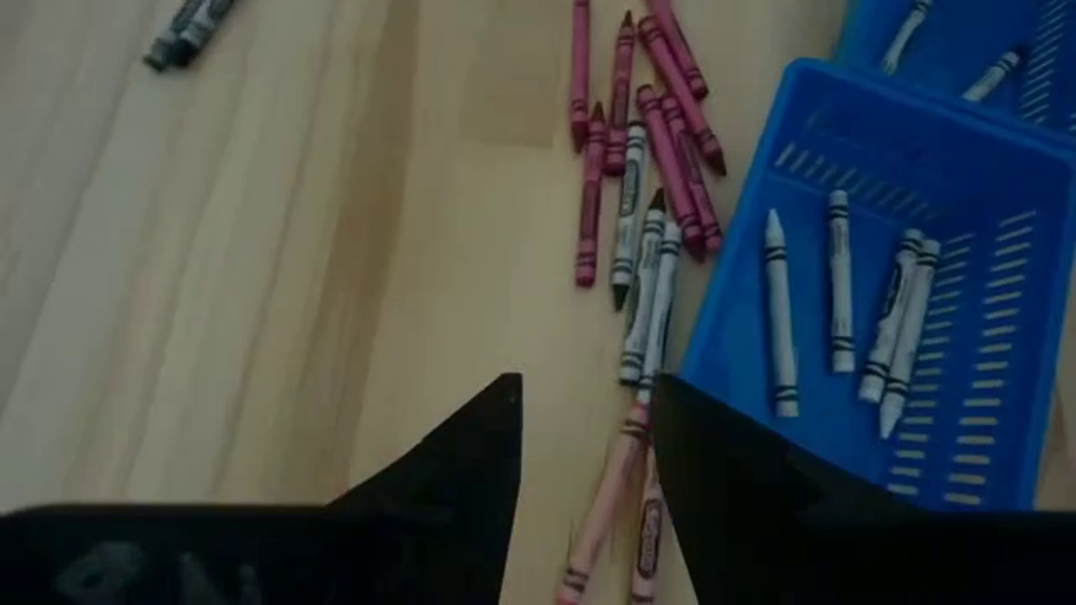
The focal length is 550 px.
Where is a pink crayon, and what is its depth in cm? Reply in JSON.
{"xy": [663, 145], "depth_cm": 25.2}
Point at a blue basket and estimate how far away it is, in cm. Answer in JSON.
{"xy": [944, 173], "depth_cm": 22.2}
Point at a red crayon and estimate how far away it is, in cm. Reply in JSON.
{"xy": [626, 41], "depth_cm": 26.8}
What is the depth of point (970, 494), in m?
0.181
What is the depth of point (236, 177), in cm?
25.1
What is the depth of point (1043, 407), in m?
0.175
